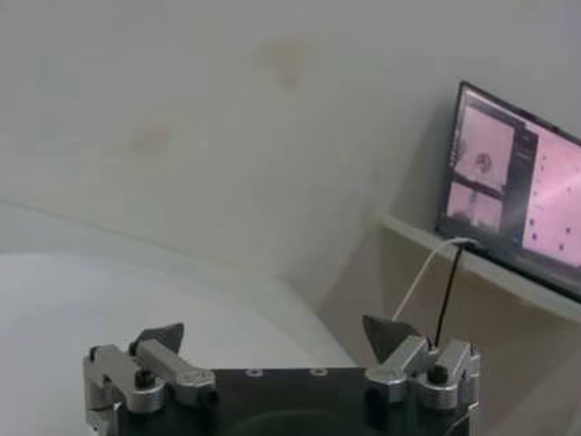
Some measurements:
> which is deeper the spot at pixel 237,308 or the spot at pixel 452,4
A. the spot at pixel 452,4 B. the spot at pixel 237,308
A.
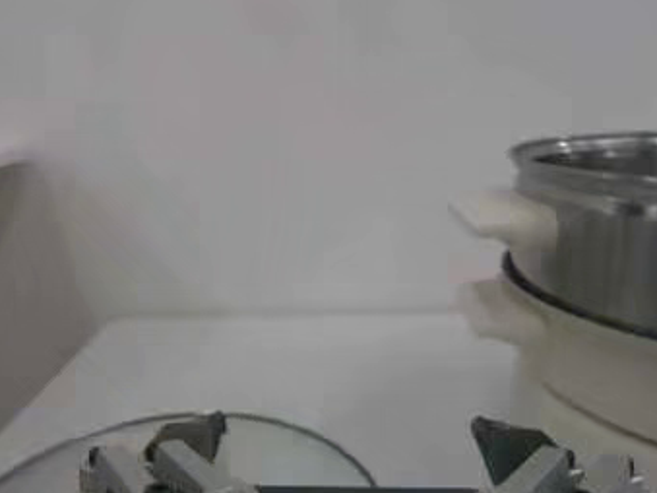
> which is deeper the spot at pixel 402,354 or the spot at pixel 522,342
A. the spot at pixel 402,354 B. the spot at pixel 522,342
A.
